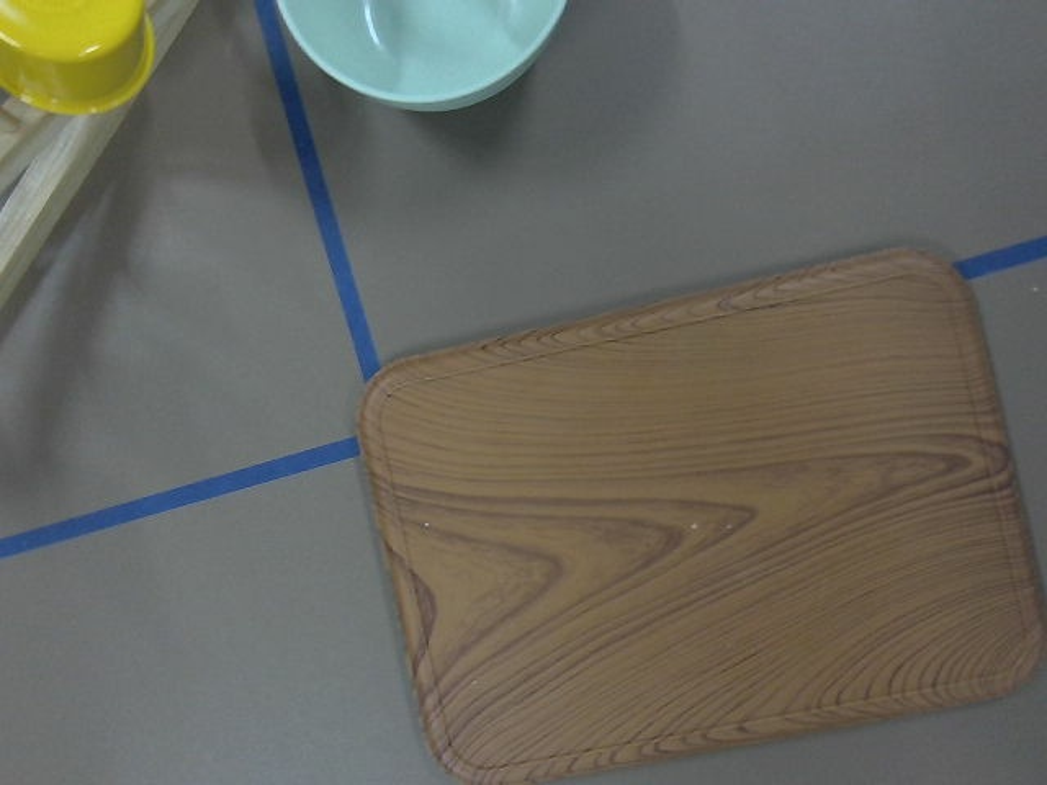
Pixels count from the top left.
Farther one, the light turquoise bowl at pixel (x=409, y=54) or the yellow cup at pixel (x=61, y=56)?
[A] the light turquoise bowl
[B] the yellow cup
[A]
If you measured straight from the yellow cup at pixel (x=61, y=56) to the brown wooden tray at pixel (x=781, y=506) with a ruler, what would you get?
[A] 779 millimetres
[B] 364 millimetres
[B]
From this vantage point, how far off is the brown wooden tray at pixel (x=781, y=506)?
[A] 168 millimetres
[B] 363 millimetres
[B]
